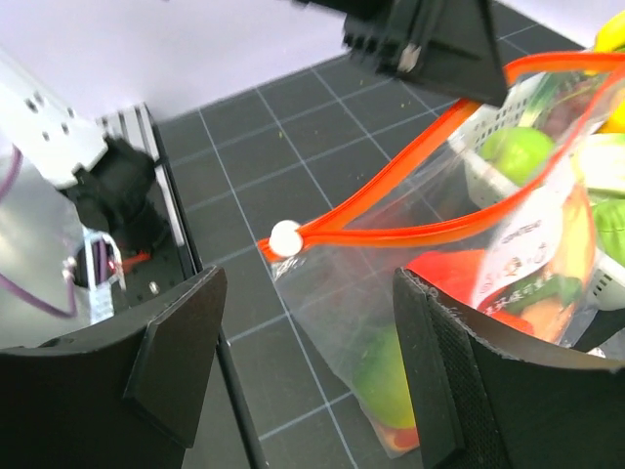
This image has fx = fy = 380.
Suppose the green apple at x=515, y=150 was the goal and the gripper had been traveling to the left as the camera sees it. Has it overshot or stopped short?
(A) stopped short
(B) overshot
B
In this photo, which edge of the green apple at x=515, y=150 faces toward the zipper at x=324, y=230: right or left?
(A) left
(B) right
A
A gripper starting at the camera moves straight at a fixed speed. Which of the green apple at x=515, y=150 or the zipper at x=324, y=230 takes more time to reach?
(A) the green apple
(B) the zipper
A
